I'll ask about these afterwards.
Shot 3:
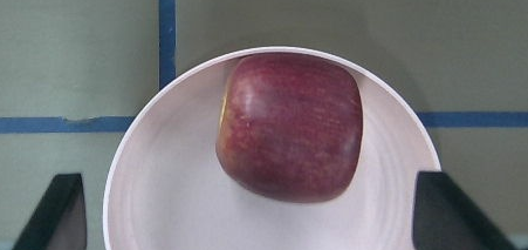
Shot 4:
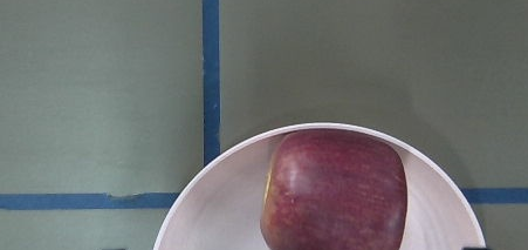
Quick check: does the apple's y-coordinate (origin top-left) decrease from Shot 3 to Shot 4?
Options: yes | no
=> no
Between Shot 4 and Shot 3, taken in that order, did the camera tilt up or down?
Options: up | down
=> down
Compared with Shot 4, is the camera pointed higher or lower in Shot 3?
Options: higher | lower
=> lower
